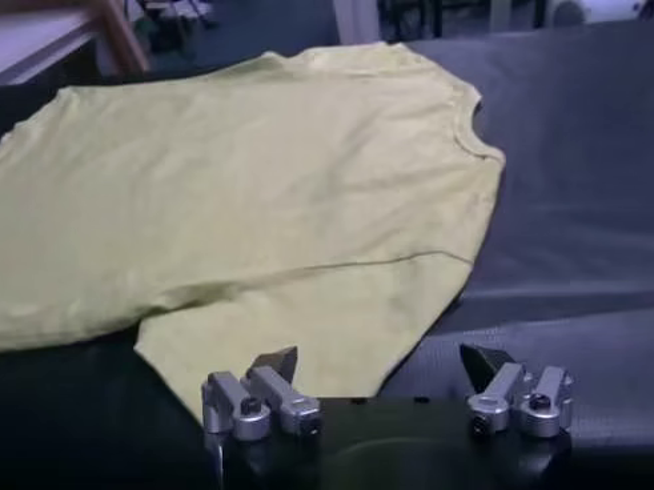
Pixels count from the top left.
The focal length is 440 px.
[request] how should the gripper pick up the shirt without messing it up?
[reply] pinch the fabric gently near an edge and lift slowly so it doesn't bunch up or stretch.
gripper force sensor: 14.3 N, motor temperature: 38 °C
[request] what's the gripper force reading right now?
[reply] the gripper force is reading 14.3 N.
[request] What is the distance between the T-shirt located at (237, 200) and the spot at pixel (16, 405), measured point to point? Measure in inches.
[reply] 8.3 in
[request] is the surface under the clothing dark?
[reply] yes, it's dark
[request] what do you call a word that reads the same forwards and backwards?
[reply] it's called a palindrome, like "level".
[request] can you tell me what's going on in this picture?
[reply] a pale yellow t-shirt is spread out on a dark surface in front of two metallic gripper fingers, with a blurry room behind.
